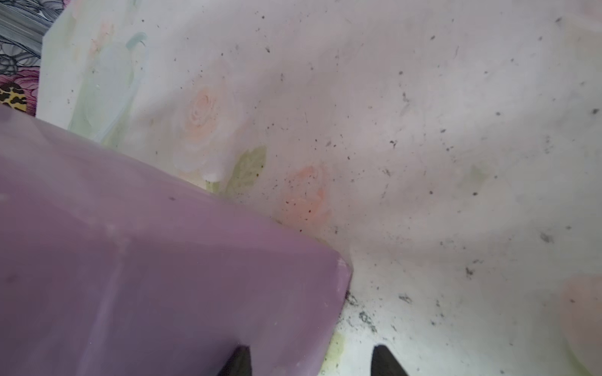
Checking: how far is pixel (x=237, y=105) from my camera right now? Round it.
approximately 24 centimetres
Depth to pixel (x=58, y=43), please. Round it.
approximately 55 centimetres
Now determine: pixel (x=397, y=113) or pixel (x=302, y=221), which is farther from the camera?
pixel (x=302, y=221)
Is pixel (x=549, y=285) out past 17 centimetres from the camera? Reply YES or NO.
NO
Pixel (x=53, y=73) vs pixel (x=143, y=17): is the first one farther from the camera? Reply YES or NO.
YES
